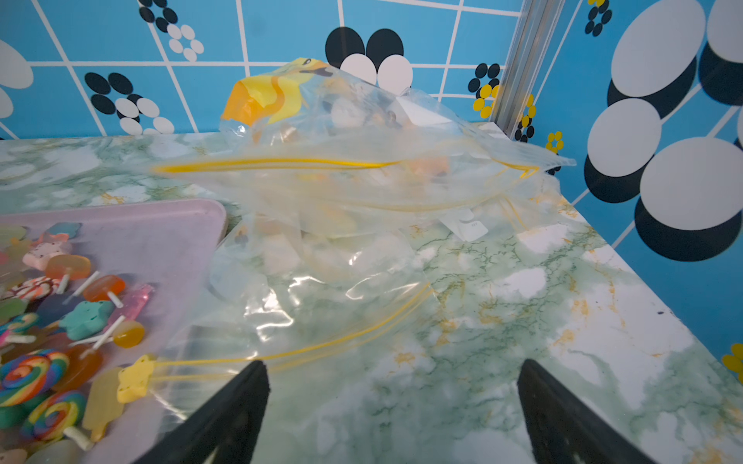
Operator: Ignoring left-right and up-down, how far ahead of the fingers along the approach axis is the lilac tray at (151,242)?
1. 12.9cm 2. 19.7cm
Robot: 1
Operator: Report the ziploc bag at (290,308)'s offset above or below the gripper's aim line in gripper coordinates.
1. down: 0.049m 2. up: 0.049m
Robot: 1
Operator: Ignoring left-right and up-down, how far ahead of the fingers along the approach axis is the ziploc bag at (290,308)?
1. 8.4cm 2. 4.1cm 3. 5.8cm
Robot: 1
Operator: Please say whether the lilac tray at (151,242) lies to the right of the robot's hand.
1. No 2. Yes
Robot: 1
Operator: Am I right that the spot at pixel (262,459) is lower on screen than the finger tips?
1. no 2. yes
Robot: 2
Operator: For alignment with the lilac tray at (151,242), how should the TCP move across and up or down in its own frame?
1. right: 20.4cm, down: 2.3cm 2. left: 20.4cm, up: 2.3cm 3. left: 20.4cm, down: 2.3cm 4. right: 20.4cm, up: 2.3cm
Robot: 3
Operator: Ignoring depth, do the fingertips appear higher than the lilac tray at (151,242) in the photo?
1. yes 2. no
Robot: 2
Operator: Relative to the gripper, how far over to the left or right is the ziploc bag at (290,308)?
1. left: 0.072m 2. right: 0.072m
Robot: 1
